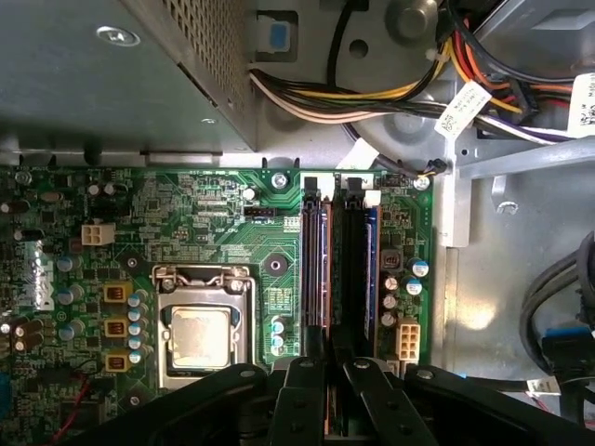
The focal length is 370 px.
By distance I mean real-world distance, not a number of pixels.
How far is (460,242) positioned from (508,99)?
0.073 m

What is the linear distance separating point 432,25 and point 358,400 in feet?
0.622

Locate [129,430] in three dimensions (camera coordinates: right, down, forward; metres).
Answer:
(-0.035, 0.043, 0.076)

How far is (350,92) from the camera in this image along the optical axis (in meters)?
0.189

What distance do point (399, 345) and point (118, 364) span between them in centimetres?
14.4

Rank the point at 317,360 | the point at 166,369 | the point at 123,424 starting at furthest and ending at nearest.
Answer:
the point at 166,369, the point at 317,360, the point at 123,424

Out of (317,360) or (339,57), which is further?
(339,57)

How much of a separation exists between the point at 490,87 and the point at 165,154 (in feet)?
0.523

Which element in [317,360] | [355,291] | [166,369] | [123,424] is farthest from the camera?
[166,369]

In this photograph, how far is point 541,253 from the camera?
207 millimetres

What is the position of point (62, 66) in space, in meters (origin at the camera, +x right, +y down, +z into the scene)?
(-0.047, -0.032, 0.072)

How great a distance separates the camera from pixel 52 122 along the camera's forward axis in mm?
126

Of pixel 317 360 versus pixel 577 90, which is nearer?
pixel 577 90

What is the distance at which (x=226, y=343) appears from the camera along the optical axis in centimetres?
19.0

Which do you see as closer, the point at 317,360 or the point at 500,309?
the point at 317,360

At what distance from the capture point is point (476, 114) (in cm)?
17.1

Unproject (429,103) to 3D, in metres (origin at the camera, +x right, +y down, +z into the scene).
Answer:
(0.066, -0.062, 0.182)

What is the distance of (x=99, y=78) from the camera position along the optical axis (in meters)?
0.079

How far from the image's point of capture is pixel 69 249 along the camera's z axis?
0.191m

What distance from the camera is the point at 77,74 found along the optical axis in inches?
3.02

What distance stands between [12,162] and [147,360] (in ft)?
0.421

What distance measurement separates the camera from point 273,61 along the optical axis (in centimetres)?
19.2
